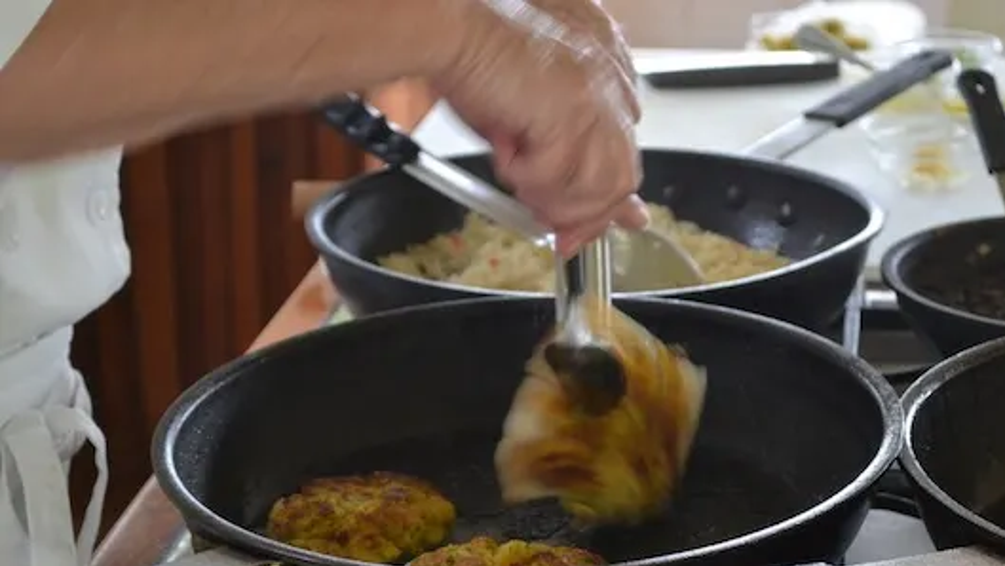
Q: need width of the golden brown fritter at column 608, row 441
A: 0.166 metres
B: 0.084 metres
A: B: 0.084 metres
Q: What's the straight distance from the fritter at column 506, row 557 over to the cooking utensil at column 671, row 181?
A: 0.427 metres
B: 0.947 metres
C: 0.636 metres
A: A: 0.427 metres
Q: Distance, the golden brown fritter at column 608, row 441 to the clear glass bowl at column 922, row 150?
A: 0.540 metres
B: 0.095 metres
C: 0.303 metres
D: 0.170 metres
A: A: 0.540 metres
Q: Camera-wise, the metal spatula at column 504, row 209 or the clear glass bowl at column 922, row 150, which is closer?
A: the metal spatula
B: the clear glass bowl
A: A: the metal spatula
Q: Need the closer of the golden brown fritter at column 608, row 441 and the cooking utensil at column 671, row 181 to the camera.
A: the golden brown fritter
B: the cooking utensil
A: A: the golden brown fritter
